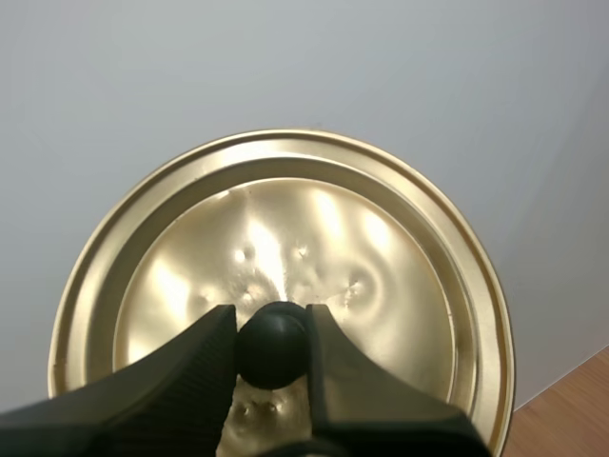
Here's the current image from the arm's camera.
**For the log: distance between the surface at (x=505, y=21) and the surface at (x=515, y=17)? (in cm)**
about 1.0 centimeters

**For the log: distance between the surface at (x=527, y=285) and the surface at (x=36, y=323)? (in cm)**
about 53.1 centimeters

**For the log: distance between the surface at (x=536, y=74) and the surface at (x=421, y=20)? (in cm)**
about 13.9 centimeters

